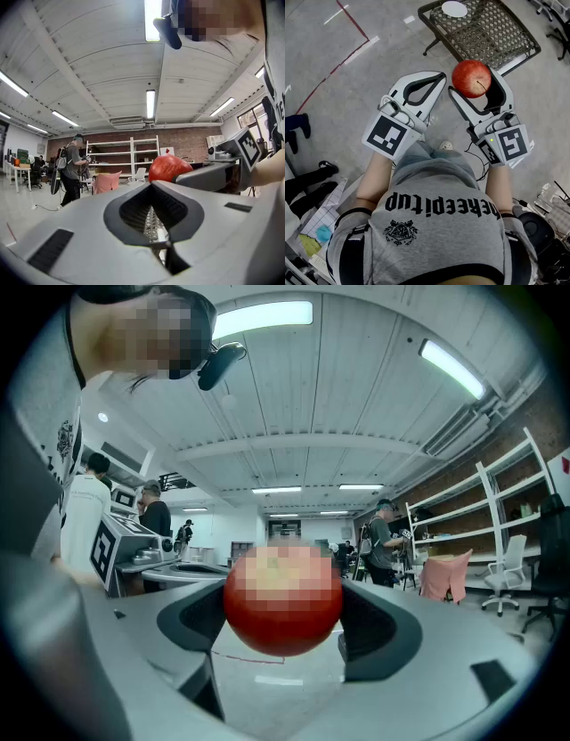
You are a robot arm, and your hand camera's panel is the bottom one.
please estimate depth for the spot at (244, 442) It's 204.4 cm away.
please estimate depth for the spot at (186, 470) It's 258.7 cm away.
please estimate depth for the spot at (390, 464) It's 261.8 cm away.
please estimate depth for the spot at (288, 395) It's 135.5 cm away.
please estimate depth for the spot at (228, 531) It's 511.2 cm away.
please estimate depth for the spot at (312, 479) It's 352.8 cm away.
